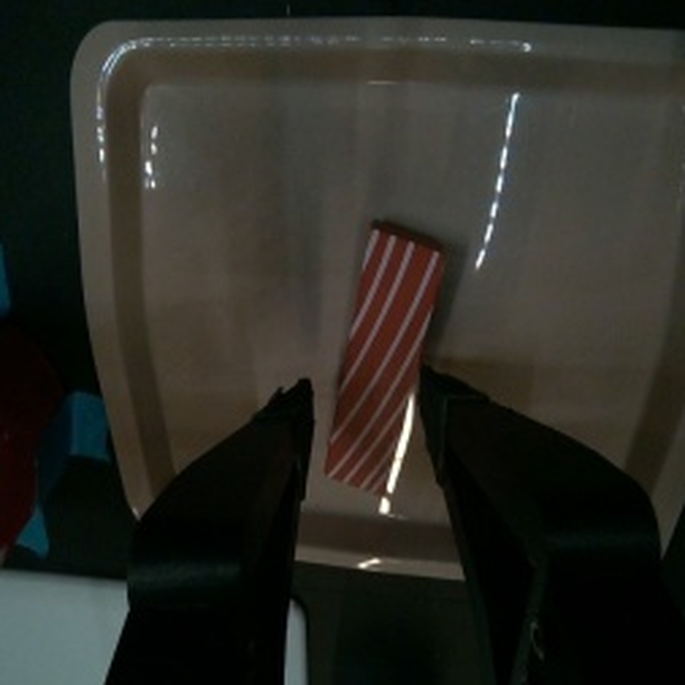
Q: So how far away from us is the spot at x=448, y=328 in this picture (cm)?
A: ~14.9 centimeters
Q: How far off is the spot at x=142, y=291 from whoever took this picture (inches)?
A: ~6.3 inches
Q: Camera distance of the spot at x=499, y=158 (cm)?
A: ~13.2 centimeters
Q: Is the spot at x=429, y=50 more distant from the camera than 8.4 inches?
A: no
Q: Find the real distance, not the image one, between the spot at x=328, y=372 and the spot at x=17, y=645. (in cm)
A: ~21.1 centimeters
